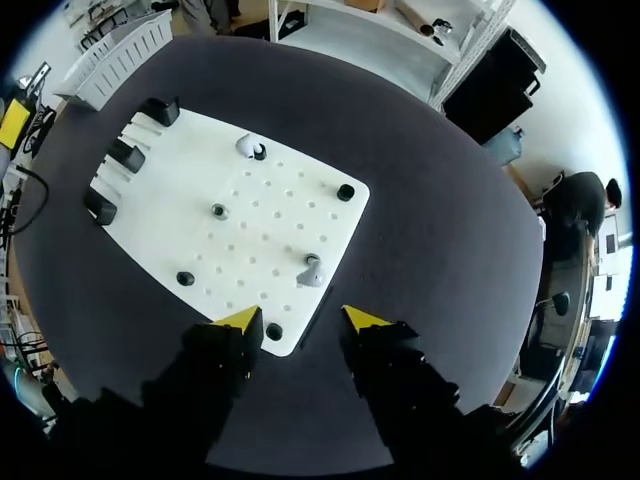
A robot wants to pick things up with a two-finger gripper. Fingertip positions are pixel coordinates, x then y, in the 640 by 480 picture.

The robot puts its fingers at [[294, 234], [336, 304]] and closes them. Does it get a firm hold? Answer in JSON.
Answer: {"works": true}

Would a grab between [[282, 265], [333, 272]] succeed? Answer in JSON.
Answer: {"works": true}

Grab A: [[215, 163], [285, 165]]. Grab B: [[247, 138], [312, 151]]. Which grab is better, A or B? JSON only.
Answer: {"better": "A", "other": "slips"}

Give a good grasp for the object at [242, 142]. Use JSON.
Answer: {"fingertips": [[221, 151], [285, 166]]}

